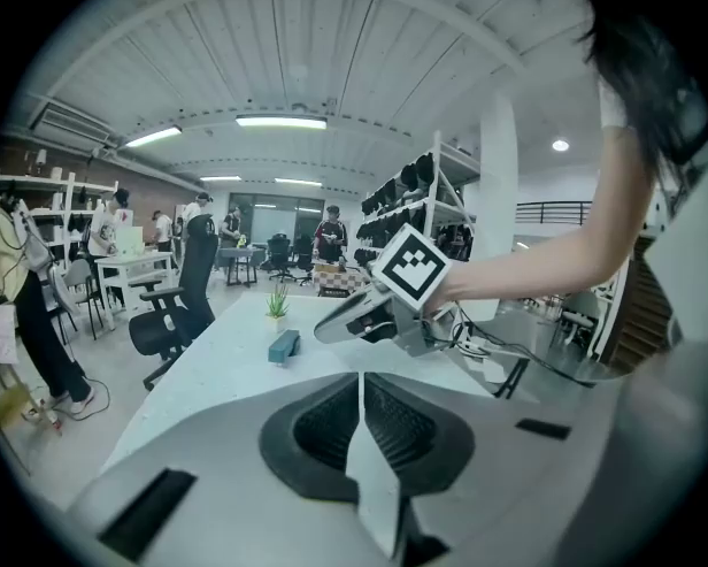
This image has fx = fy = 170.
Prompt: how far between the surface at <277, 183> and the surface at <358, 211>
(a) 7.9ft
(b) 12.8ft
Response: a

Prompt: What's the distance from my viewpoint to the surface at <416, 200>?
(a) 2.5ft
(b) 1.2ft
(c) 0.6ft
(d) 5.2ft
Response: d

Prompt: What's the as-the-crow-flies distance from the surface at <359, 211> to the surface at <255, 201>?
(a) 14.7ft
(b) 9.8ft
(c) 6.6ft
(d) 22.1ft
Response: b

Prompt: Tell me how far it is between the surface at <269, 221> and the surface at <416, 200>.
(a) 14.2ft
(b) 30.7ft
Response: a

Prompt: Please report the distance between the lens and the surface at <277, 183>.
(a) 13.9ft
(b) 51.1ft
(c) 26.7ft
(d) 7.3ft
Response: a

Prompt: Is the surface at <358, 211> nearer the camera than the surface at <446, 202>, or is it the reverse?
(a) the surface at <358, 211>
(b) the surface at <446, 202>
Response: b

